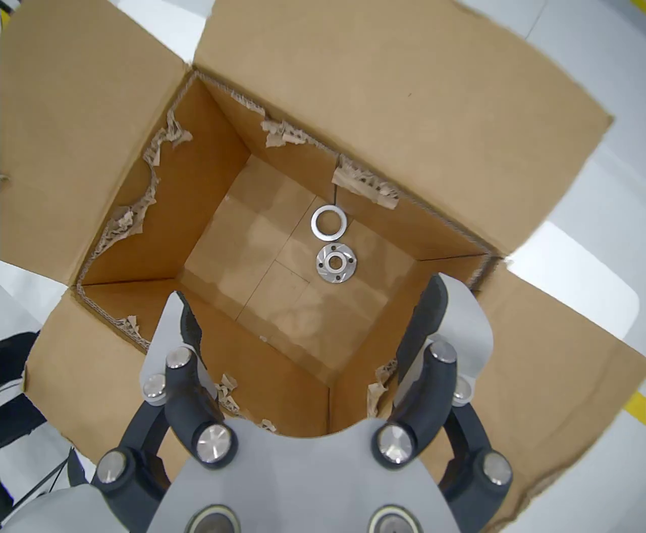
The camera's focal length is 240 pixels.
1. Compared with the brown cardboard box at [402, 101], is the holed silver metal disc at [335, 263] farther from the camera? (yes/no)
Yes
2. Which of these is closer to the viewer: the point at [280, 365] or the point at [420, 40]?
The point at [420, 40]
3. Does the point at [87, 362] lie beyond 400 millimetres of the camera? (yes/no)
No
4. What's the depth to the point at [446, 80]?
163 millimetres
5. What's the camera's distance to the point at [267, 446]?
57 millimetres
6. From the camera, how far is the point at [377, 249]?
345 millimetres
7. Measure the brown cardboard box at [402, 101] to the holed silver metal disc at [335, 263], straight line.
216 millimetres
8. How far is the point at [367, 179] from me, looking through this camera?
198 millimetres
